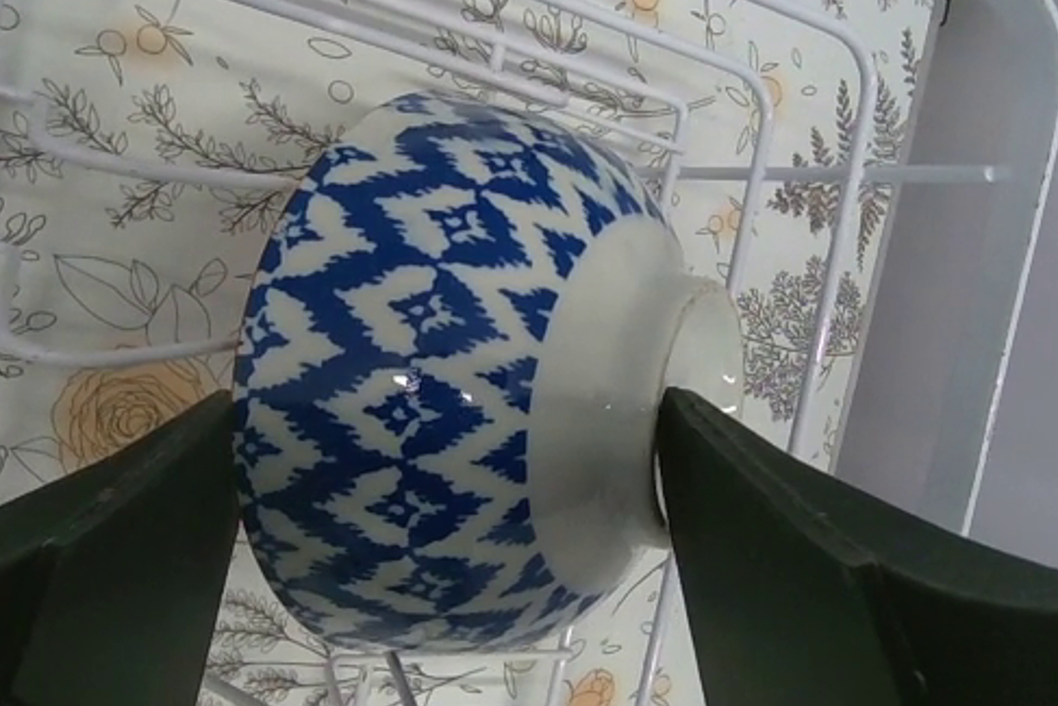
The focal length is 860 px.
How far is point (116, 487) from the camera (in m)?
0.098
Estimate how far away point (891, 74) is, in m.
0.307
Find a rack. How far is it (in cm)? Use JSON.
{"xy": [1024, 48], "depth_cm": 16.7}
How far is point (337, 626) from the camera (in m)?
0.140
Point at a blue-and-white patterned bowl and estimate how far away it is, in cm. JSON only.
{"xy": [442, 309], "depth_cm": 12.7}
